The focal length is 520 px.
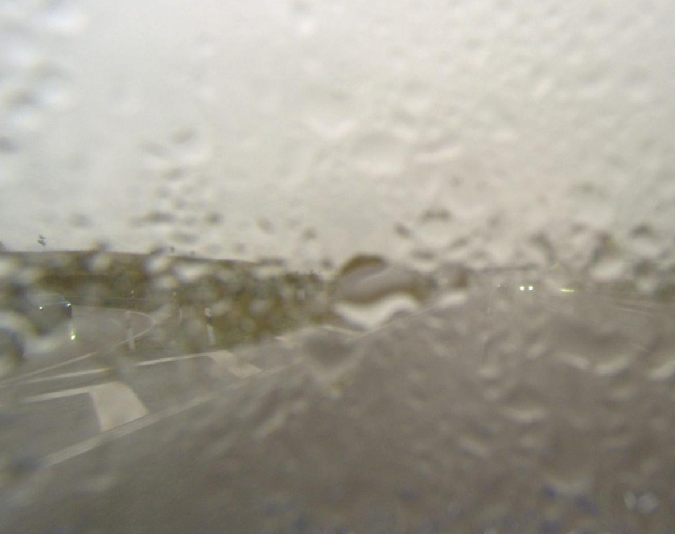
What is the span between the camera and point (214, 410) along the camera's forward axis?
25.6 feet

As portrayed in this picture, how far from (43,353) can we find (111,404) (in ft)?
38.8

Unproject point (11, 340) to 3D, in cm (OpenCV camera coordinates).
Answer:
(-843, 206, 1699)

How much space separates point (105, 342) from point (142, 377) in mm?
10711

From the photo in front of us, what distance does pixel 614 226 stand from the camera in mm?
3099

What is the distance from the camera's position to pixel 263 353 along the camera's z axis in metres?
14.0

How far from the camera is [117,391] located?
985 cm

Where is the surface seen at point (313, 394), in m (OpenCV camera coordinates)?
(-0.26, 1.98, 8.35)

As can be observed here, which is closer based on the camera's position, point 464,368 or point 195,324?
point 464,368

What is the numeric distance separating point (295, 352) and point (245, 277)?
50.2 m

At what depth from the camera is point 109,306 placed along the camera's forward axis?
49757mm

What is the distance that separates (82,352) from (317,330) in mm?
7002

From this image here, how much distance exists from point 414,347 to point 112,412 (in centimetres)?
723

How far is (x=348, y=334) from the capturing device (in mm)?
17818

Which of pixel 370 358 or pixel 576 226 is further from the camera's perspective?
pixel 370 358

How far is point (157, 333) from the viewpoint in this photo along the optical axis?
22758 millimetres

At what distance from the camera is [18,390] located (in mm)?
11051

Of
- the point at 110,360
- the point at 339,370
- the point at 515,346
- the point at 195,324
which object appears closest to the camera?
the point at 339,370

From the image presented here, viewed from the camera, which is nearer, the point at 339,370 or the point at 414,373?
the point at 414,373

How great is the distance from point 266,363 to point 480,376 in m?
5.21

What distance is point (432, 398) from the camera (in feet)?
23.9

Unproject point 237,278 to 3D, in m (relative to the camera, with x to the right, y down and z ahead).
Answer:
(-9.59, 1.35, 60.18)

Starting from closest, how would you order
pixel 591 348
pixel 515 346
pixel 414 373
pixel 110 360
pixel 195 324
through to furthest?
pixel 414 373, pixel 591 348, pixel 515 346, pixel 110 360, pixel 195 324
